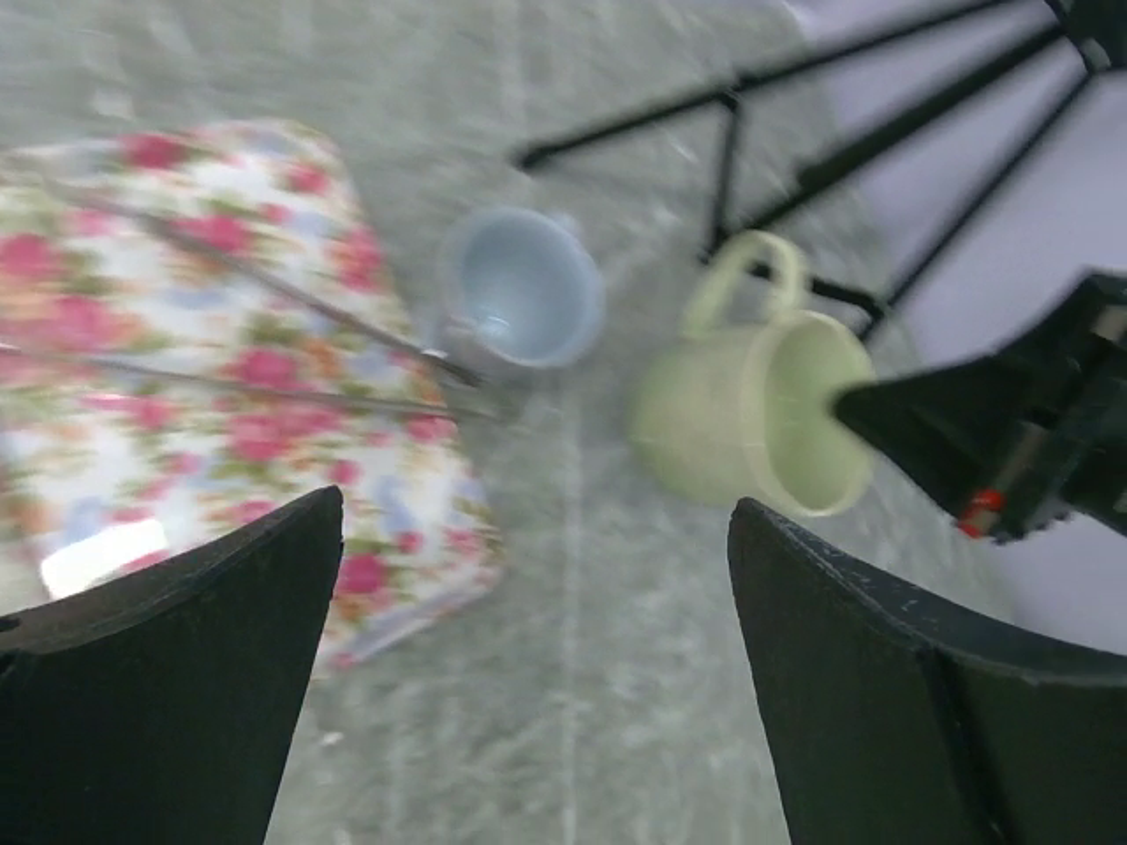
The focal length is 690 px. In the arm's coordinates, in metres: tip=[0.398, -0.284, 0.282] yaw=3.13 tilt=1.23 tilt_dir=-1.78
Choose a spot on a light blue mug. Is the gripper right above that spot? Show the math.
Light blue mug: at (516, 314)
Spot straight below the gripper: (322, 581)
Error right in the image: about 0.096 m
Error up in the image: about 0.167 m
Image right, in the arm's axes = (cos(yaw), sin(yaw)) = (cos(3.13), sin(3.13)) = (-1.000, 0.012)
Image up, in the arm's axes = (-sin(yaw), cos(yaw)) = (-0.012, -1.000)
Move = error right * image right + error up * image up = 0.096 * (-1.000, 0.012) + 0.167 * (-0.012, -1.000) = (-0.098, -0.166) m
Goal = tip + move = (0.398, -0.284) + (-0.098, -0.166) = (0.300, -0.450) m
Length of the move = sqrt((-0.098)^2 + (-0.166)^2) = 0.193 m
Lined up (within 0.02 m)? 0.193 >= 0.02, so no
